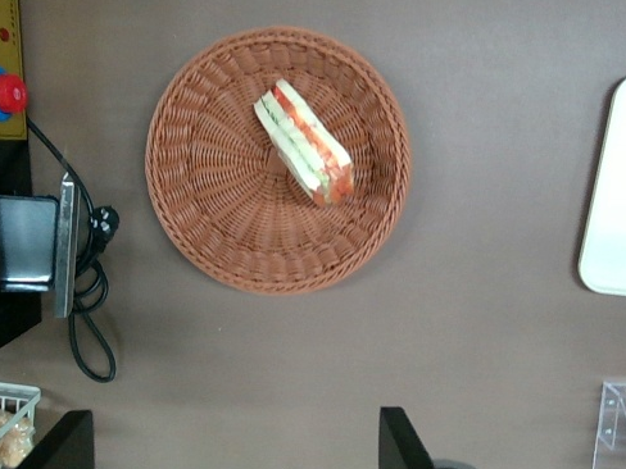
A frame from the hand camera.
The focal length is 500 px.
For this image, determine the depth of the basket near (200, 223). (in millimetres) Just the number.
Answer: 581
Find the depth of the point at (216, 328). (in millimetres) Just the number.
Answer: 626
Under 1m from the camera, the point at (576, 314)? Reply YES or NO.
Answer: YES
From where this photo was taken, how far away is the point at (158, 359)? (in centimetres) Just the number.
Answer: 63.2
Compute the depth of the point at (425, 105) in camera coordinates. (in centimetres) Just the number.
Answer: 58.2
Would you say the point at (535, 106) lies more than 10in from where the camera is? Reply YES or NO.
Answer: YES
